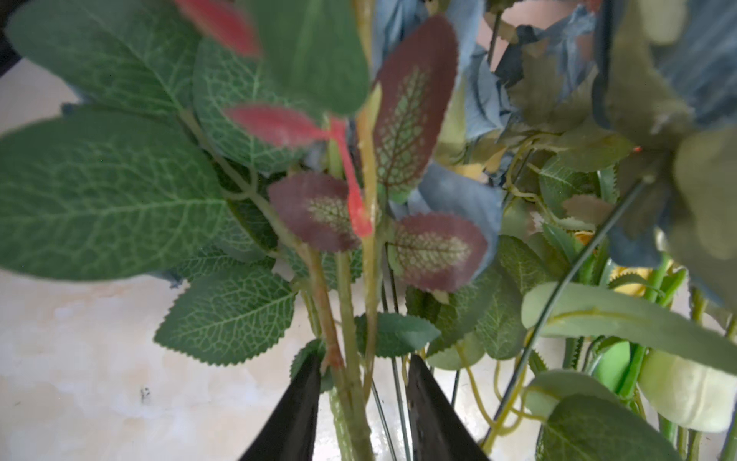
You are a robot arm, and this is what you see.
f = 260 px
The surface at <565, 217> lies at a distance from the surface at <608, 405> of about 3.6 in.
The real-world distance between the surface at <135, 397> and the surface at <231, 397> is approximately 1.7 in.
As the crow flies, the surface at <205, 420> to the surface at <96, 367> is 2.2 in.
